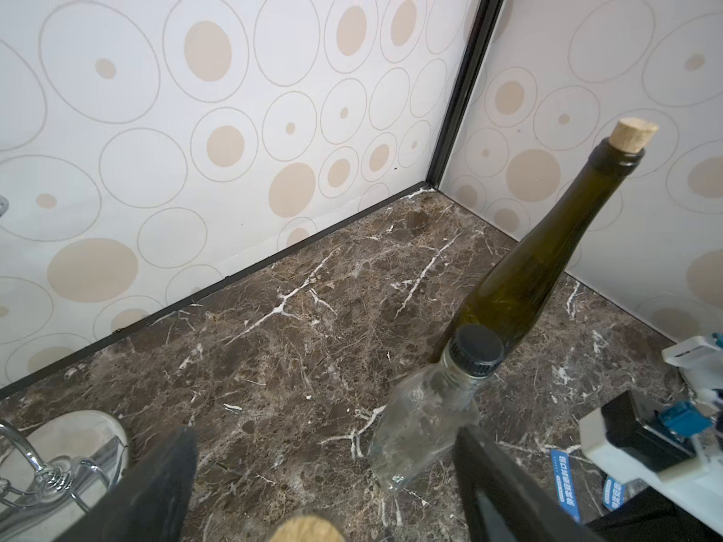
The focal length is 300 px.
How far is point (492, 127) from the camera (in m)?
0.67
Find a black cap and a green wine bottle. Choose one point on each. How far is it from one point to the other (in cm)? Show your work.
Black cap: pixel (476, 351), depth ≈ 17.6 cm
Green wine bottle: pixel (506, 300), depth ≈ 31.8 cm
Gap in the image plane ≈ 10.4 cm
Depth gap = 31.8 - 17.6 = 14.2 cm
Straight-line distance = √(gap in the image plane² + depth gap²) = √(10.4² + 14.2²) = 17.6 cm
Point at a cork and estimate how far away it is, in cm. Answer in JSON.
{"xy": [633, 132], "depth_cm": 20.7}
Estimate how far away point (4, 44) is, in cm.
26.8
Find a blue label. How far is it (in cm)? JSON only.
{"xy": [564, 471], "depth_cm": 37.7}
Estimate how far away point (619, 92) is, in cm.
49.3
